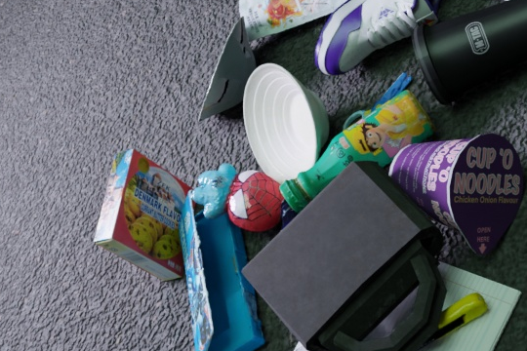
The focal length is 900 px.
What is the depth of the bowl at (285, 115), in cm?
124.0
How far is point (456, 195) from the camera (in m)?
0.984
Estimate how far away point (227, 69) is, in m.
1.349
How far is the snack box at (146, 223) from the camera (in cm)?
128.2
